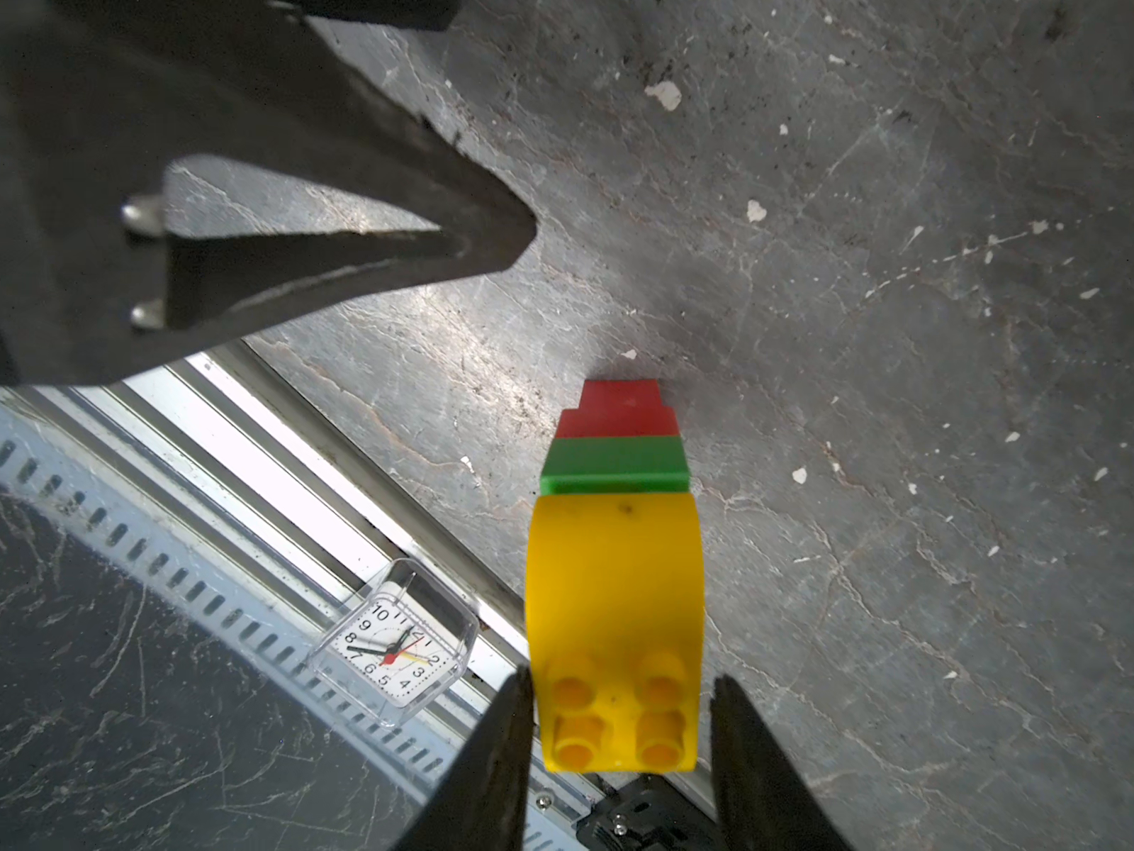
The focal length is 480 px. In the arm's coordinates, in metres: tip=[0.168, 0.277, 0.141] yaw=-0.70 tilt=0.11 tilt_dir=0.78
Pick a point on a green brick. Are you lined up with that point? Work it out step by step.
Green brick: at (579, 474)
Spot straight below the gripper: (631, 699)
Offset right in the picture ≈ -0.012 m
Offset up in the picture ≈ 0.034 m
Picture right, in the arm's axes = (cos(yaw), sin(yaw)) = (cos(-0.70), sin(-0.70)) = (0.765, -0.644)
Picture up, in the arm's axes = (-sin(yaw), cos(yaw)) = (0.644, 0.765)
Move = offset right × picture right + offset up × picture up = -0.012 × (0.765, -0.644) + 0.034 × (0.644, 0.765) = (0.013, 0.034) m
Goal = tip + move = (0.168, 0.277) + (0.013, 0.034) = (0.181, 0.311) m
Distance to move = √(0.013² + 0.034²) = 0.036 m
Lined up (within 0.02 m)? 0.036 ≥ 0.02, so no
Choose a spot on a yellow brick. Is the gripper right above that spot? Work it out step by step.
Yellow brick: at (617, 557)
Spot straight below the gripper: (631, 699)
Offset right in the picture ≈ -0.003 m
Offset up in the picture ≈ 0.025 m
Picture right, in the arm's axes = (cos(yaw), sin(yaw)) = (cos(-0.70), sin(-0.70)) = (0.765, -0.644)
Picture up, in the arm's axes = (-sin(yaw), cos(yaw)) = (0.644, 0.765)
Move = offset right × picture right + offset up × picture up = -0.003 × (0.765, -0.644) + 0.025 × (0.644, 0.765) = (0.014, 0.021) m
Goal = tip + move = (0.168, 0.277) + (0.014, 0.021) = (0.182, 0.298) m
Distance to move = √(0.014² + 0.021²) = 0.025 m
Lined up (within 0.02 m)? 0.025 ≥ 0.02, so no
